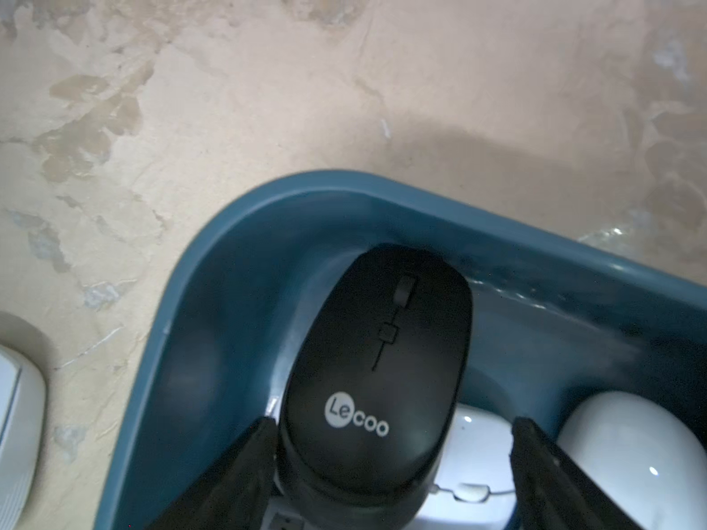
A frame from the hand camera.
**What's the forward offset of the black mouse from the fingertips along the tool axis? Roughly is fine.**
About 11 millimetres

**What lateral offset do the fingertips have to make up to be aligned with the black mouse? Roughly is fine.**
Left by 5 millimetres

